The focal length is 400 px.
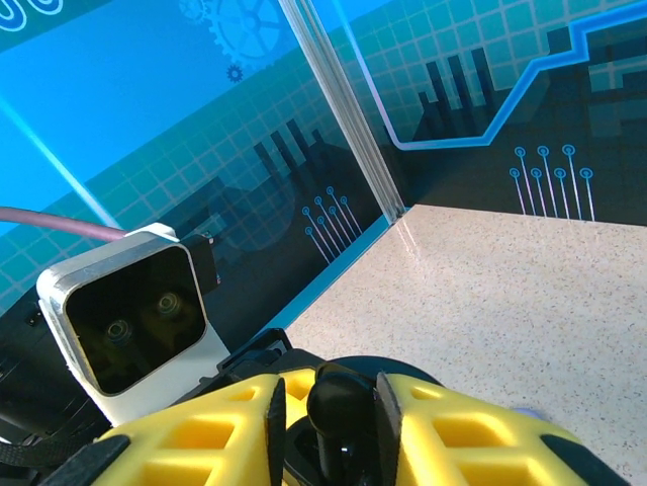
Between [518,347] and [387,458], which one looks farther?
[518,347]

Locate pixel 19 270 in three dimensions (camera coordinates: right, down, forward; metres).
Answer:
(-0.452, 0.035, 0.580)

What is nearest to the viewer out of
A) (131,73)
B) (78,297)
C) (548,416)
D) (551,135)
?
(78,297)

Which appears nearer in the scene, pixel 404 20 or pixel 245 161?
pixel 404 20

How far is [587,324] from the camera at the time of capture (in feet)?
1.568

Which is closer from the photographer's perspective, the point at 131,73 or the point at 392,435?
the point at 392,435

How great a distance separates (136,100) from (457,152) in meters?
0.558

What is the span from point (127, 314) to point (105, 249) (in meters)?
0.024

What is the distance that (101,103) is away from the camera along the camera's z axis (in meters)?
0.608

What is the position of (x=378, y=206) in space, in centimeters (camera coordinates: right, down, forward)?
(12.9, -9.8, 95.2)

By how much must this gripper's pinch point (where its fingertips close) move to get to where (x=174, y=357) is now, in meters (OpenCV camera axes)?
(-0.056, 0.005, 0.050)

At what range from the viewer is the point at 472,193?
0.762 meters

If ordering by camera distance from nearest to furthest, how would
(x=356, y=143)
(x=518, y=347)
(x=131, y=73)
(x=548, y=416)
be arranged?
(x=548, y=416), (x=518, y=347), (x=131, y=73), (x=356, y=143)

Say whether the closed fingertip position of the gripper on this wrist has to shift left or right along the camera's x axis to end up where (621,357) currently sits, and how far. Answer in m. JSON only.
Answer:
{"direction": "right", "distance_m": 0.323}

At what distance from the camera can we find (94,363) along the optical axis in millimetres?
120

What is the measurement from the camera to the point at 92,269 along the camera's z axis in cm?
11.9

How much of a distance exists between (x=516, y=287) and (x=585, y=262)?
98 millimetres

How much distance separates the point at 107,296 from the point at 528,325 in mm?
526

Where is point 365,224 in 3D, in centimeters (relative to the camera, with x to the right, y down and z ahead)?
(9.6, -5.4, 93.8)

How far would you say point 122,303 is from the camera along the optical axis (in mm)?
123

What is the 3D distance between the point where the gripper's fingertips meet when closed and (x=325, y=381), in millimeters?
4

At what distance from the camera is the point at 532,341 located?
495mm

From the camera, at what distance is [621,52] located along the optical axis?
0.453 metres

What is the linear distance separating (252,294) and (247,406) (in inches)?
29.24

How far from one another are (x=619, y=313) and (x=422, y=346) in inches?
9.64

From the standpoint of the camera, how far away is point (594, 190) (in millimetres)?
579

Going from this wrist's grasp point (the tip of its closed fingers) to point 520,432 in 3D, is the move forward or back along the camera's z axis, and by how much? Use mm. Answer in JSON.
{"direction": "back", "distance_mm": 31}
